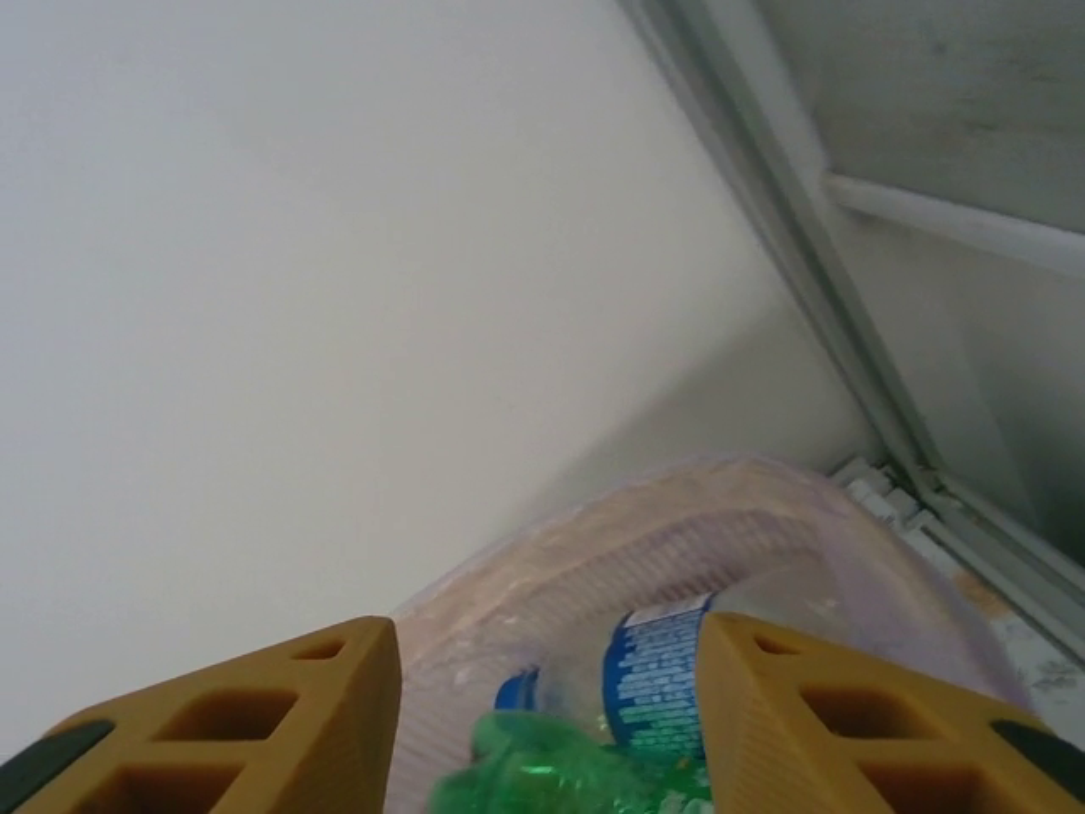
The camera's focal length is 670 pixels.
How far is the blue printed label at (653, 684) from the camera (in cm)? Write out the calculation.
Physical size ≈ 4.6 cm
Edges: (650, 750), (658, 606)
Apparent size = √((658 - 650)² + (750 - 606)²) = 144 px
Depth = focal length · physical size / apparent size = 670 · 4.6 / 144 = 21.4 cm
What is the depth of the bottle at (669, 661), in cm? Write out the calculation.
Physical size ≈ 5.0 cm
Edges: (654, 606), (697, 756)
Apparent size = √((697 - 654)² + (756 - 606)²) = 156 px
Depth = focal length · physical size / apparent size = 670 · 5.0 / 156 = 21.5 cm
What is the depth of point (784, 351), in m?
0.533
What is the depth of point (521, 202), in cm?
43.0
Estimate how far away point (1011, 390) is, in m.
0.519
